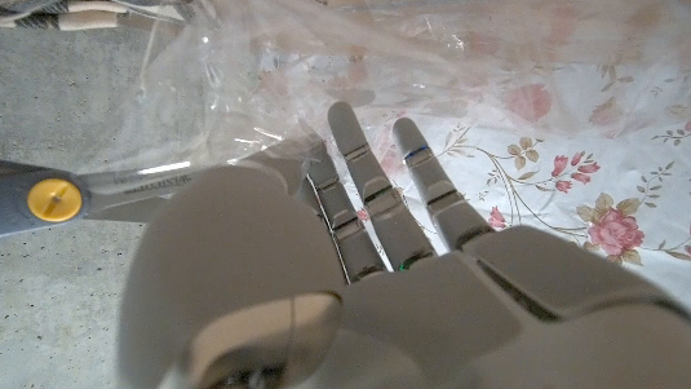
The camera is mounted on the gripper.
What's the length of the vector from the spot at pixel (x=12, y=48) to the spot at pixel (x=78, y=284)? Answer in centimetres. The distance is about 52.7 centimetres.
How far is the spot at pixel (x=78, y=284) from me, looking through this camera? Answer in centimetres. 72.3 centimetres or so.
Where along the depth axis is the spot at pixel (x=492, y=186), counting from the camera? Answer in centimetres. Estimated at 53.7 centimetres.
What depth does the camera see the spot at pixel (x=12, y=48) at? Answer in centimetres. Roughly 52.5 centimetres from the viewpoint.
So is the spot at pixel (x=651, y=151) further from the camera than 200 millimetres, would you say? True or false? True
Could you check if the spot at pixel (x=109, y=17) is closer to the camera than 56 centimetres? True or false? True
